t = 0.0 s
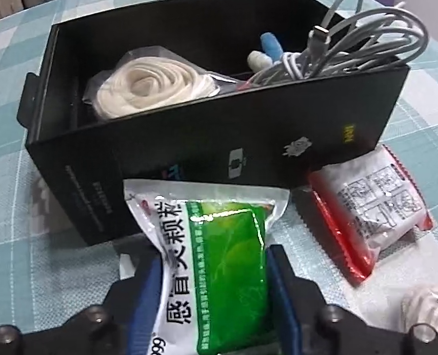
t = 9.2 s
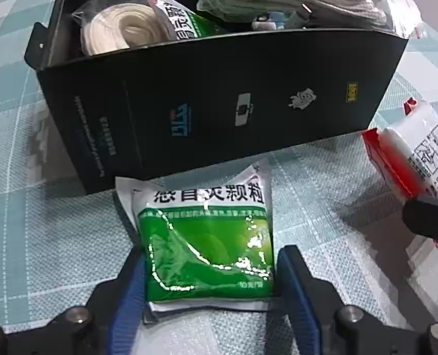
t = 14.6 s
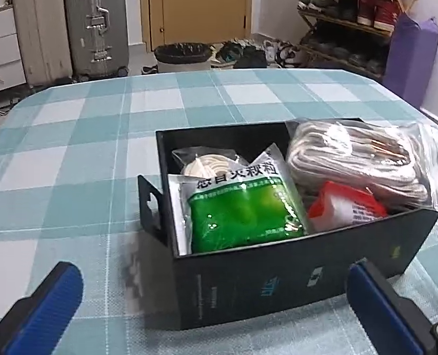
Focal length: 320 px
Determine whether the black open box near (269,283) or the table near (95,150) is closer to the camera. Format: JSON {"result": "black open box"}
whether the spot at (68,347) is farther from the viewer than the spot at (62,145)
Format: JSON {"result": false}
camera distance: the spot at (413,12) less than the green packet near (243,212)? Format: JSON {"result": false}
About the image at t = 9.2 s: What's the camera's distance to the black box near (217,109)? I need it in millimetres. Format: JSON {"result_mm": 136}
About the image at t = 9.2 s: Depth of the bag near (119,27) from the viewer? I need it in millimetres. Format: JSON {"result_mm": 170}
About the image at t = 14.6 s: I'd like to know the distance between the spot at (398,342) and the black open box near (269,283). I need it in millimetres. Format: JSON {"result_mm": 104}
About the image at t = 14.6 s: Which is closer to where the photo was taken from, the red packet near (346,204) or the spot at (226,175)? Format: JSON {"result": "red packet near (346,204)"}
